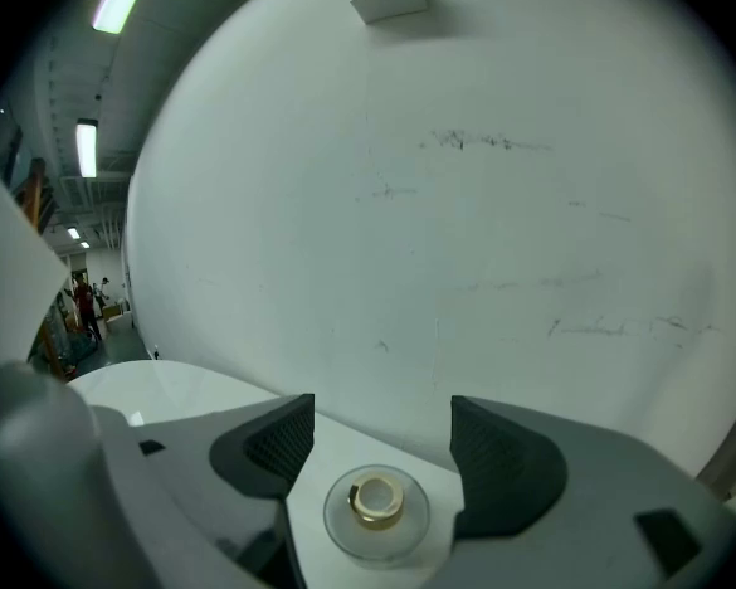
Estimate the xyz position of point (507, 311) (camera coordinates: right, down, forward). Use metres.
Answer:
(0.119, 0.014, 0.138)

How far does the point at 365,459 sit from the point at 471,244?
26.8cm

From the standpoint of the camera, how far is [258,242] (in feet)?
0.79

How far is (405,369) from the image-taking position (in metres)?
0.18

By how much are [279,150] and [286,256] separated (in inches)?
5.53

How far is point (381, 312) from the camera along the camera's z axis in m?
0.18

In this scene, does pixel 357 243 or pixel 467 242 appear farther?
pixel 357 243

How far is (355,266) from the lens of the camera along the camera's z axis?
0.19m

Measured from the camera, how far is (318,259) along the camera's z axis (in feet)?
0.67

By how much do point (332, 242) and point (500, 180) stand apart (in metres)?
0.17

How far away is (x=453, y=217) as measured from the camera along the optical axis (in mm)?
144

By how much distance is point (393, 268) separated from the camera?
174 mm

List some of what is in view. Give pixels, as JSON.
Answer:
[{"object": "small bottle", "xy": [375, 511]}]

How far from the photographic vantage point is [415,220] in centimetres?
15.7

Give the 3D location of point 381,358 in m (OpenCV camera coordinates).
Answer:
(0.014, 0.067, 0.191)

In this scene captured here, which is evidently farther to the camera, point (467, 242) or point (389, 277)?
point (389, 277)

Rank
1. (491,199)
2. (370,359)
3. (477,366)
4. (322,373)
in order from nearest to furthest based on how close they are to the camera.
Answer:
1. (491,199)
2. (477,366)
3. (370,359)
4. (322,373)

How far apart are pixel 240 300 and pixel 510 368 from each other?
37.0cm
